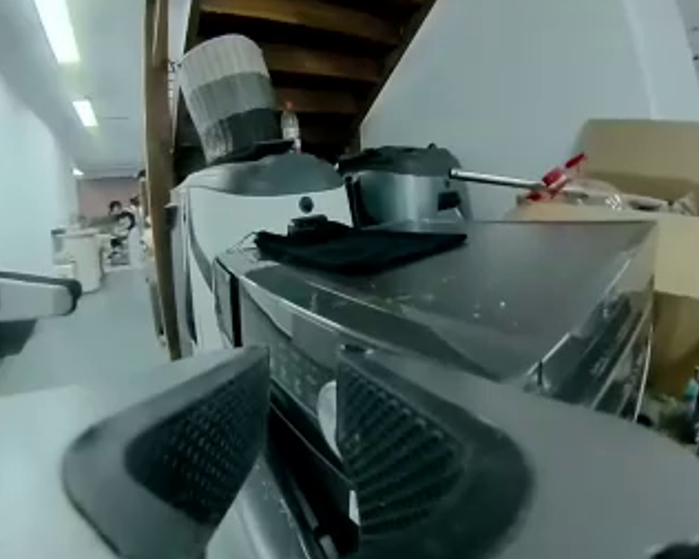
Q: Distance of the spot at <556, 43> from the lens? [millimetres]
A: The spot at <556, 43> appears at a camera distance of 1140 mm.
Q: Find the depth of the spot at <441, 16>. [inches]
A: From where the picture was taken, the spot at <441, 16> is about 56.1 in away.
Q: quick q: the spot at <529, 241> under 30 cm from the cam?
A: No
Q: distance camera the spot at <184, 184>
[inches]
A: The spot at <184, 184> has a depth from the camera of 41.0 in.
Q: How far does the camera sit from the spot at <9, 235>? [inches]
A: From the lens, the spot at <9, 235> is about 76.4 in away.
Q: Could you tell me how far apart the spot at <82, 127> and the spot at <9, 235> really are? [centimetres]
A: Taking depth into account, the spot at <82, 127> and the spot at <9, 235> are 191.2 cm apart.
